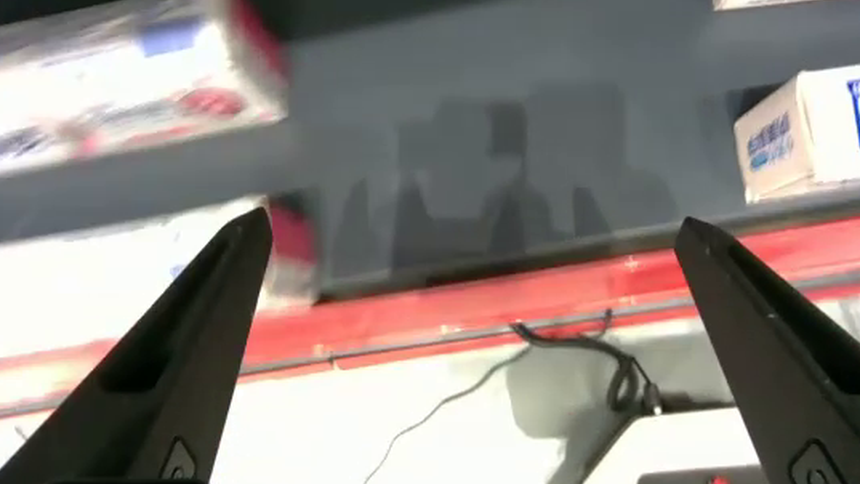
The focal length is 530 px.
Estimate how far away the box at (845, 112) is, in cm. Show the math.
Physical size ≈ 4.1 cm
Endpoints: (838, 69), (857, 180)
Apparent size = √((857 − 838)² + (180 − 69)²) = 113 px
Depth = focal length × physical size / apparent size = 530 × 4.1 / 113 = 19.2 cm
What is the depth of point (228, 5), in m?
0.232
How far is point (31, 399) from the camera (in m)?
0.317
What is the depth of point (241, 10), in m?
0.244
